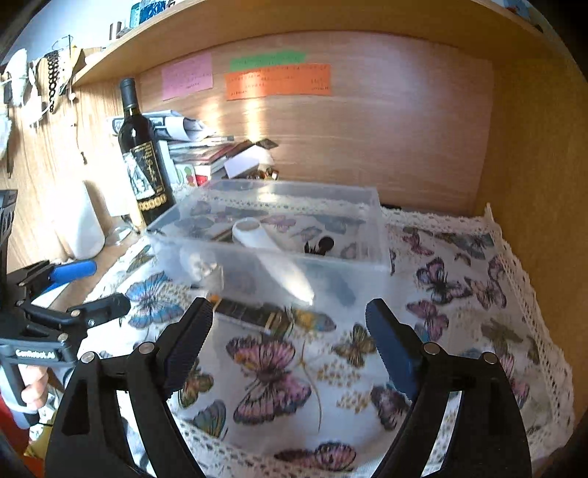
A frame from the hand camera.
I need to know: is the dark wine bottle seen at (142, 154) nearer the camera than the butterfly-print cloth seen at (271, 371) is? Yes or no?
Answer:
no
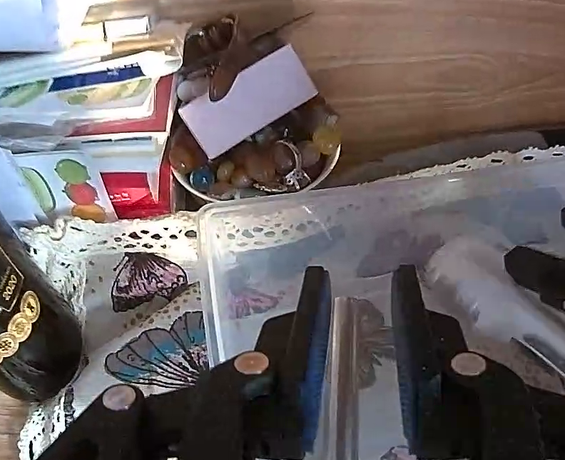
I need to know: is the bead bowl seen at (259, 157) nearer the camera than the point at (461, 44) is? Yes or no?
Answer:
yes
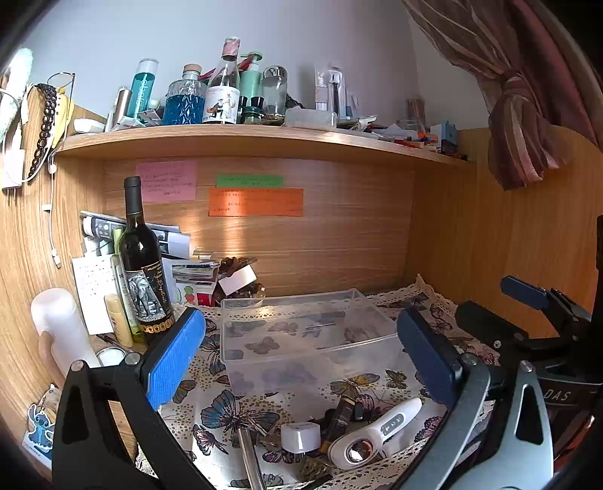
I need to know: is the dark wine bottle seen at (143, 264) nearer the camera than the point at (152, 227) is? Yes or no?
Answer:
yes
